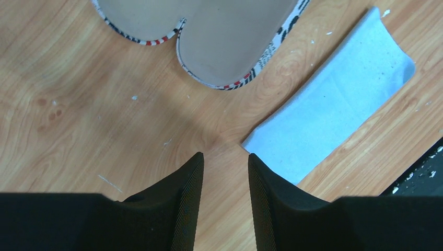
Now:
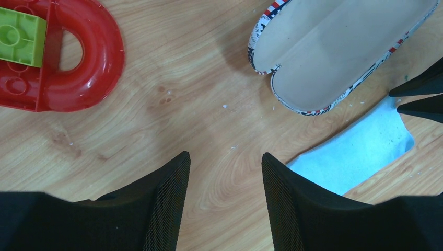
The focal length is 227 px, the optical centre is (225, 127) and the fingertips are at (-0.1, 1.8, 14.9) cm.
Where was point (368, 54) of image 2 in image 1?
out of view
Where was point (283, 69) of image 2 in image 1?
[189, 24]
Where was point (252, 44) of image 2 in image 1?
[103, 14]
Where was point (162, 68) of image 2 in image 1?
[28, 74]
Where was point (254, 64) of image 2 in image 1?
[131, 37]
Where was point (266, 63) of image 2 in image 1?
[161, 23]
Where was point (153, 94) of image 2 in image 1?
[36, 111]
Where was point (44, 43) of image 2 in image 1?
out of view
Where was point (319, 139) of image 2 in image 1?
[277, 100]
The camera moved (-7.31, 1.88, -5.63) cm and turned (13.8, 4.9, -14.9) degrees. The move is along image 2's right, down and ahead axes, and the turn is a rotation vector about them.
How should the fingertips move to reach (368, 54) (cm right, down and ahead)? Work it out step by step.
In image 1: out of view, so can't triangulate
Depth by eye: about 18.9 cm
Right of the camera: about 12.1 cm
Down from the camera: about -6.2 cm
From the fingertips = (right, down, depth) - fingertips = (12.1, -6.2, 18.9) - (-0.1, 1.8, 14.9) = (12.2, -8.0, 4.0) cm
Between the fingers? no
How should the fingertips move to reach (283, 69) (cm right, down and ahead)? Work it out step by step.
In image 1: (189, 24)
Lens distortion: small
Corrected for the turn = (189, 24) rotated by (-13.8, -4.9, 14.9) degrees = (192, 76)
Shift in x = 192 - 283 = -91 px
Pixels from centre = 192 - 225 = -33 px
Depth = (focal length * move right - pixels from centre * move ahead) / shift = (227 * (-7.31) - (-33) * (-5.63)) / (-91) = (-1659.37 - 185.79) / (-91) = -1845.16 / (-91) = 20.3 cm
Right of the camera = (x - centre x) * depth / focal length = (283 - 225) * 20.3 / 227 = 5.2 cm
Down from the camera = (y - centre y) * depth / focal length = (69 - 127) * 20.3 / 227 = -5.2 cm
From the fingertips = (right, down, depth) - fingertips = (5.2, -5.2, 20.3) - (-0.1, 1.8, 14.9) = (5.3, -7.0, 5.4) cm
Between the fingers? no
